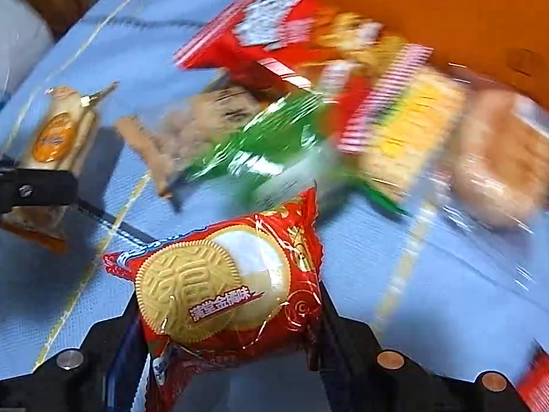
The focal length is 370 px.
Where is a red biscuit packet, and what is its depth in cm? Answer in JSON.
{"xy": [228, 292], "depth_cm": 9.8}
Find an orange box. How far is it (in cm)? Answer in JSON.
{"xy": [499, 4], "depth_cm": 12.3}
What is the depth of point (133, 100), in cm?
24.3
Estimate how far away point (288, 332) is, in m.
0.098
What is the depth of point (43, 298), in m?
0.197
